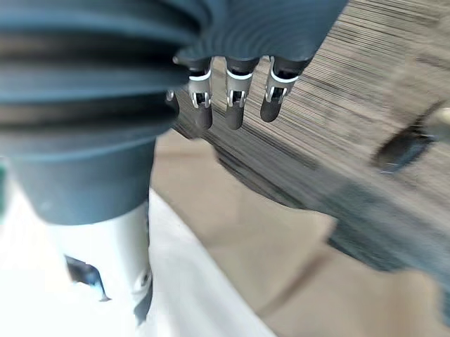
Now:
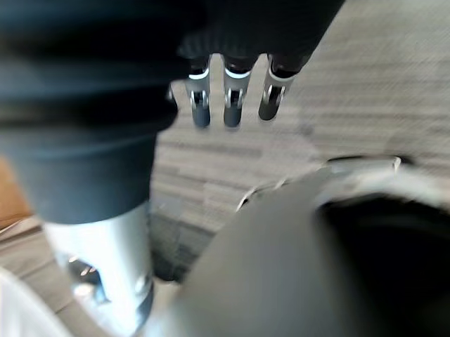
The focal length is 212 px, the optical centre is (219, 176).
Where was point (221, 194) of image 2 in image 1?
[259, 125]
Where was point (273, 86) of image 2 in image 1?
on the gripper
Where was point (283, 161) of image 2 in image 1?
[343, 98]
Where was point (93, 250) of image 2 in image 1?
on the gripper
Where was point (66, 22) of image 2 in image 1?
on the gripper
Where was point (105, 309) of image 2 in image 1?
on the gripper
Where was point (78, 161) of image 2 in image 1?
on the gripper
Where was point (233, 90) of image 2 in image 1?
on the gripper
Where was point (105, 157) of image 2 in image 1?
on the gripper
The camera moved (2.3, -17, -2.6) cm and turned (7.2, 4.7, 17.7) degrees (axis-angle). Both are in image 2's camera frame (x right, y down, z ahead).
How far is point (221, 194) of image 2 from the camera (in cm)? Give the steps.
Same point in image 1: (259, 125)
Lens distortion: small
Without the rotation = (259, 125) rotated by (-7.2, -4.7, -17.7) degrees = (228, 146)
Disparity in y = 146 - 194 = -48 px
Pixels from centre = 146 - 176 = -30 px
Depth = (focal length × move down - pixels from centre × move ahead) / disparity = (212 × (-17) - (-30) × (-2.6)) / (-48) = (-3604 - 78) / (-48) = -3682 / (-48) = 76.7 cm
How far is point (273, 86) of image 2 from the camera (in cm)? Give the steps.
Same point in image 1: it moves with the camera, so can't triangulate
Depth by eye ≈ 13.3 cm
